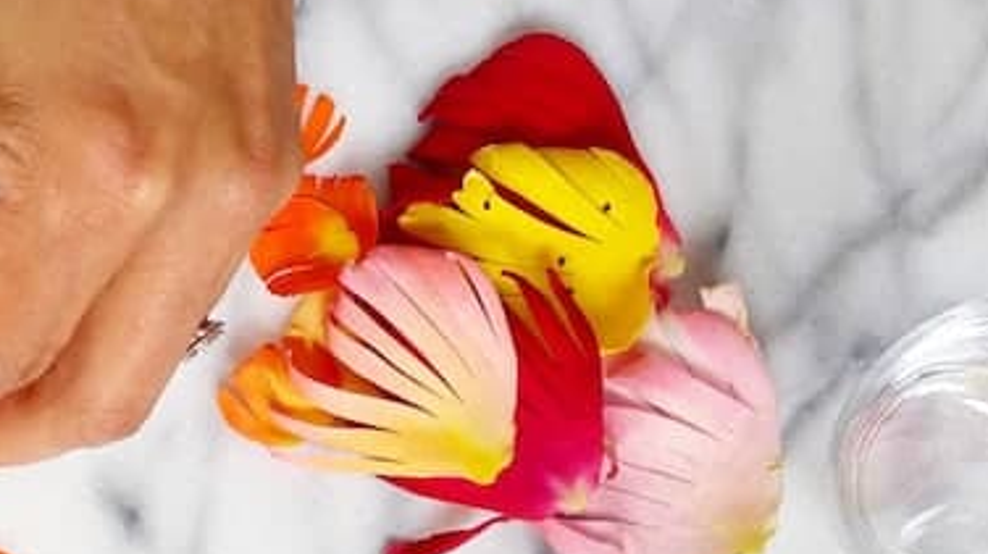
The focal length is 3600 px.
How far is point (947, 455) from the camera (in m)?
0.773
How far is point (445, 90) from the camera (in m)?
0.777
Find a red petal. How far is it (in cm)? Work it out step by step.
Position in the image: (513, 114)
Endpoints: (392, 166), (605, 80)
Apparent size = √((605 − 392)² + (166 − 80)²) = 230 px
True size ≈ 4.9 cm
Distance = focal length × true size ÷ apparent size = 3600 × 4.9 ÷ 230 = 76.7 cm
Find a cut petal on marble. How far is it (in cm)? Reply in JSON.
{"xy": [684, 458], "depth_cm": 75.5}
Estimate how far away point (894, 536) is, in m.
0.777
